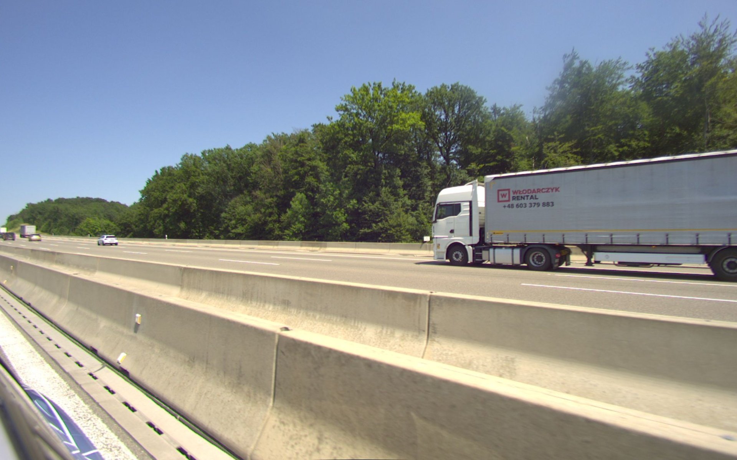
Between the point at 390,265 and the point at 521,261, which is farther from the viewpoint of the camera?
the point at 390,265

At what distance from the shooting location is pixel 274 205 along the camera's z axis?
70759 millimetres

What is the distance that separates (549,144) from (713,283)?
49.0 metres

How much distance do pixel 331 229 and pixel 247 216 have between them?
21710mm

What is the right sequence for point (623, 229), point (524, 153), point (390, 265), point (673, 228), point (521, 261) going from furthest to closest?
1. point (524, 153)
2. point (390, 265)
3. point (521, 261)
4. point (623, 229)
5. point (673, 228)

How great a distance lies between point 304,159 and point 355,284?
196ft

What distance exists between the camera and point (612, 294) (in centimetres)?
942

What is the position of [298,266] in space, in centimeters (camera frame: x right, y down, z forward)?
(-318, 180, 1891)

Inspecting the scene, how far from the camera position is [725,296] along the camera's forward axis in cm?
903

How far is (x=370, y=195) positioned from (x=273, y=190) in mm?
23284

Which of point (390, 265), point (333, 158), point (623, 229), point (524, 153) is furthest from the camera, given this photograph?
point (333, 158)

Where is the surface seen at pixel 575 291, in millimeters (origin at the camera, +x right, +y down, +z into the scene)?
(5673, 1617, 10197)

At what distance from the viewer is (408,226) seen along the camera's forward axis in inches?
2140

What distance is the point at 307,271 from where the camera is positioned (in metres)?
16.0

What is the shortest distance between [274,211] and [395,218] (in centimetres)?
2540

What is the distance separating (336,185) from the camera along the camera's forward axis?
6309 centimetres

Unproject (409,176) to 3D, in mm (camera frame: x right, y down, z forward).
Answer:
(8615, -9409, 70798)

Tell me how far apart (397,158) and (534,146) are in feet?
79.1

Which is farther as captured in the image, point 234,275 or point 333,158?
point 333,158

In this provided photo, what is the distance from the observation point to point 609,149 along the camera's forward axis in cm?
6244

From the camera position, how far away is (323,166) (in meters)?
70.3

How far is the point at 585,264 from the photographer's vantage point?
580 inches

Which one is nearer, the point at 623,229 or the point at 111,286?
the point at 111,286
